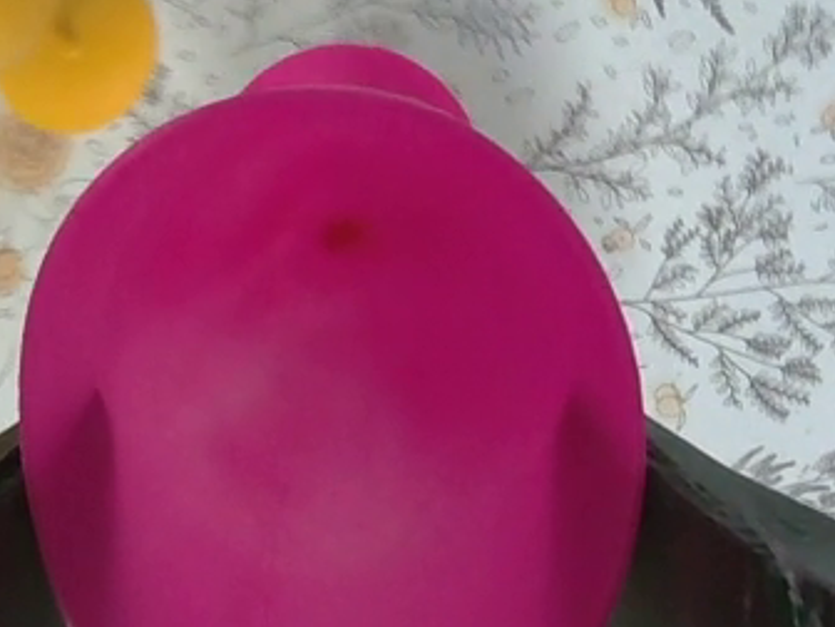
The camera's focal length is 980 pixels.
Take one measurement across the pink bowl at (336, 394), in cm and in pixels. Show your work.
True size ≈ 7.0 cm
Opposite edges: (23, 444), (642, 444)
Apparent size = 642 - 23 = 619 px
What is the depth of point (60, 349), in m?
0.117
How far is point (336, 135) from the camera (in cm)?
11.8
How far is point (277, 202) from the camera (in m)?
0.130
